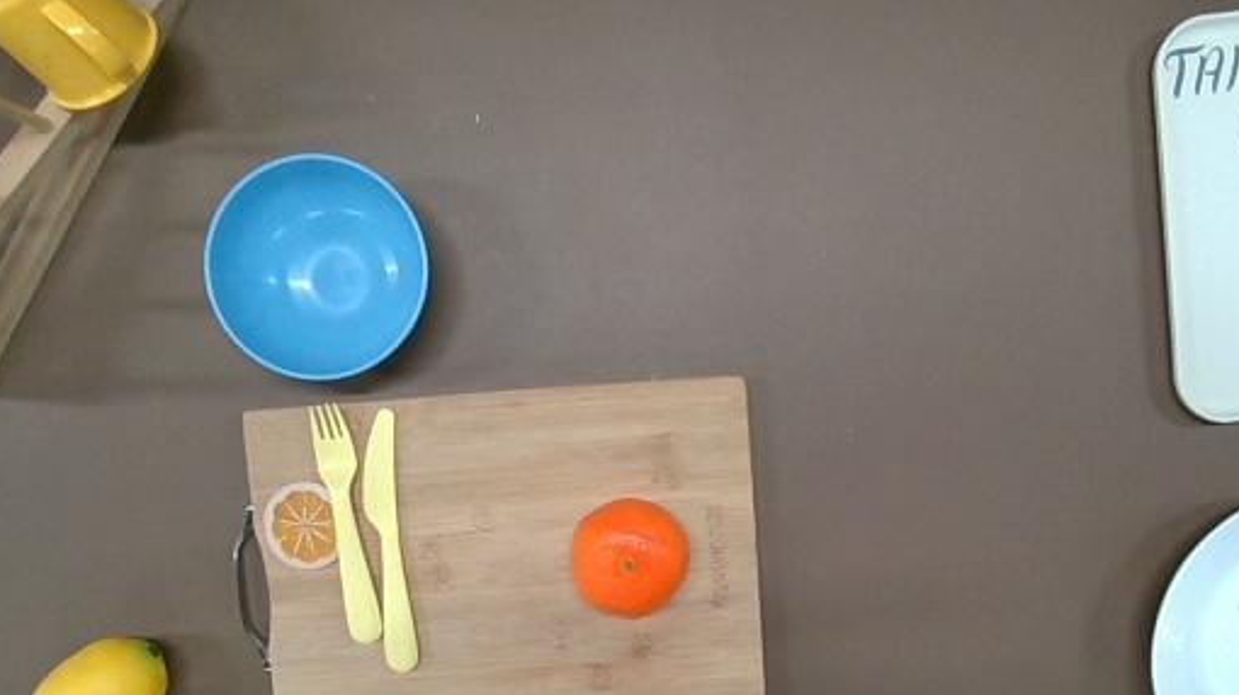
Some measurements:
I'd like to know the width of the orange @ (632,543). (in cm) Number only.
Answer: 7.1
From where this photo was taken, how far away is the orange @ (632,543)? (in cm) Number only.
Answer: 56.7
Q: distance between the orange @ (632,543) and the fruit @ (103,693)? (in cm) Number only.
Answer: 34.8
